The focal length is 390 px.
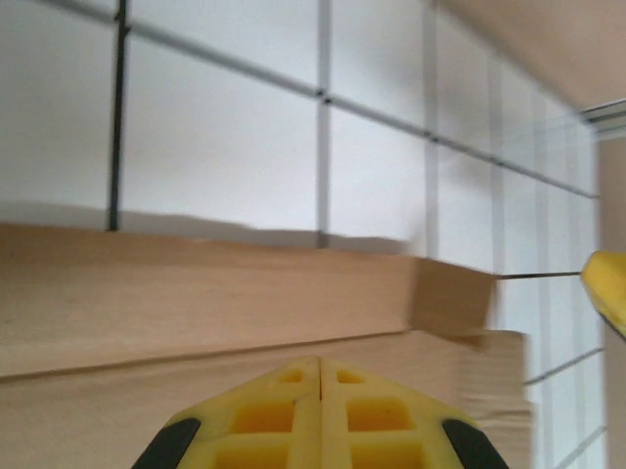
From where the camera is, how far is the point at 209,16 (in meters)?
0.164

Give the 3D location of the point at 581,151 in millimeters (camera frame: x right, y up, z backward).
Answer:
(342, 107, -484)

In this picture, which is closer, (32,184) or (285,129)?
(32,184)

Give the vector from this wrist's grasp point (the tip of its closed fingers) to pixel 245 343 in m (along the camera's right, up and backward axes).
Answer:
(-0.030, -0.013, -0.076)

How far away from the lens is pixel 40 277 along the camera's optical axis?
0.123 metres

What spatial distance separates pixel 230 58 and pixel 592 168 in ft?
1.756

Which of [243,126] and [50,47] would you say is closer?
[50,47]

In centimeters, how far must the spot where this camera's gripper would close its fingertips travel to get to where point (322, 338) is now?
10.6

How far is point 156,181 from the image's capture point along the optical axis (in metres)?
0.147

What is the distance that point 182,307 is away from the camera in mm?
152

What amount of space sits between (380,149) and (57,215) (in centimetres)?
17.0

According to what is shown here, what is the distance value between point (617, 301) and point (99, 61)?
0.234m

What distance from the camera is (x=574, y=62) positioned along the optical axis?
1.382 feet

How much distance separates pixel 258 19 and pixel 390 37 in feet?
0.331

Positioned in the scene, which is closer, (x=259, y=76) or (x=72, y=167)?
(x=72, y=167)

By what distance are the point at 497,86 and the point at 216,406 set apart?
1.192 ft

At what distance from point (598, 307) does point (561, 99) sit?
36.1cm

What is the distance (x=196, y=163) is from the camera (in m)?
0.158

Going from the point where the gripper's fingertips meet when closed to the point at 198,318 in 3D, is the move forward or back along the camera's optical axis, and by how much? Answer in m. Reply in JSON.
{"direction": "forward", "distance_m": 0.063}

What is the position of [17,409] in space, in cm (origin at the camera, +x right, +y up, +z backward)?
(-9.1, -5.3, -11.8)

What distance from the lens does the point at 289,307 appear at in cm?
18.5

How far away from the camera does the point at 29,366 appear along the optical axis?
12.0cm

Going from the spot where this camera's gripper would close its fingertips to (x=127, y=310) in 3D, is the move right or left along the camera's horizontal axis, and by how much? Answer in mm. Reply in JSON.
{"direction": "left", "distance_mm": 68}

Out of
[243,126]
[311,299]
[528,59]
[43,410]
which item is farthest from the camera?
[528,59]

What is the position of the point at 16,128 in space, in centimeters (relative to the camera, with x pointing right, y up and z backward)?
(-9.3, 3.4, -12.0)

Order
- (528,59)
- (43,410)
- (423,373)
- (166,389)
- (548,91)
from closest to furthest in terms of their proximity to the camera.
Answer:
(43,410)
(166,389)
(423,373)
(528,59)
(548,91)

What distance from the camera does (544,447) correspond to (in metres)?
0.374
